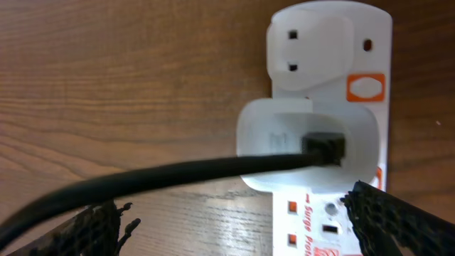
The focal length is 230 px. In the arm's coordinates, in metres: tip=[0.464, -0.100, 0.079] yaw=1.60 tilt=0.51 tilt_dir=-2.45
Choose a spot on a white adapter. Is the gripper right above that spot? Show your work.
White adapter: at (329, 35)
Where the gripper would land: (246, 188)
Error right in the picture ≈ 0.043 m
Error up in the picture ≈ 0.086 m
Picture right, in the arm's axes = (cos(yaw), sin(yaw)) = (cos(1.60), sin(1.60)) = (-0.029, 1.000)
Picture up, in the arm's axes = (-sin(yaw), cos(yaw)) = (-1.000, -0.029)
Move = error right × picture right + error up × picture up = 0.043 × (-0.029, 1.000) + 0.086 × (-1.000, -0.029) = (-0.087, 0.041) m
New position = tip + move = (0.464, -0.100) + (-0.087, 0.041) = (0.377, -0.059) m
Length of the move = √((-0.087)² + 0.041²) = 0.096 m
Lined up (within 0.02 m)? 0.096 ≥ 0.02, so no
